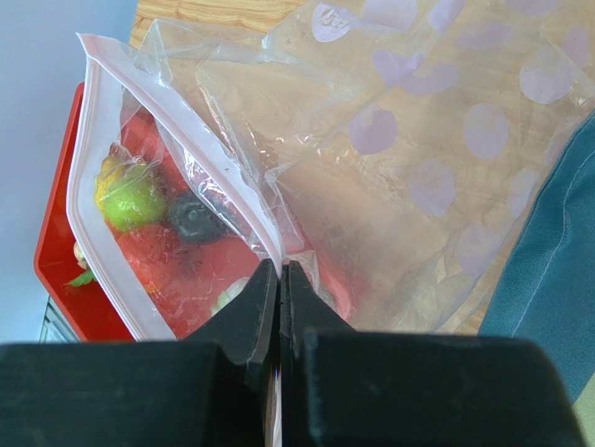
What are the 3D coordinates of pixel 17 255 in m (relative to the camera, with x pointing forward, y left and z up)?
(0.624, 0.457, -0.052)

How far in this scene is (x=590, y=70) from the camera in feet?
0.892

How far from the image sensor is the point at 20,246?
0.622 m

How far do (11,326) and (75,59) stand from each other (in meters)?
0.471

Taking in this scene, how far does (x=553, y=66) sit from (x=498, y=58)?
0.121ft

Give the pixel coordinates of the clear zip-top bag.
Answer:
(408, 159)

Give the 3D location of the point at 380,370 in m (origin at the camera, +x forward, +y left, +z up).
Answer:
(0.033, -0.007, -0.012)

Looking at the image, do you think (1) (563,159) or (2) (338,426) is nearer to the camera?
(2) (338,426)

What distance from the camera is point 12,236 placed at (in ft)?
1.984

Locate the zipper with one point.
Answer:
(166, 121)

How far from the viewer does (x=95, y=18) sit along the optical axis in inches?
21.48

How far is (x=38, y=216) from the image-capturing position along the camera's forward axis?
62.2cm

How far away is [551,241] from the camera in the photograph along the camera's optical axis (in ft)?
0.729

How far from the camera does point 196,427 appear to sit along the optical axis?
0.032m

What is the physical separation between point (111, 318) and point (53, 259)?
131 mm

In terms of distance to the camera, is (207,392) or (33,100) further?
(33,100)

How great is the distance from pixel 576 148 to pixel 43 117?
62.9 cm

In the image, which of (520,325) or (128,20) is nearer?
(520,325)

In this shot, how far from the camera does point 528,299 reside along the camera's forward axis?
0.231 meters
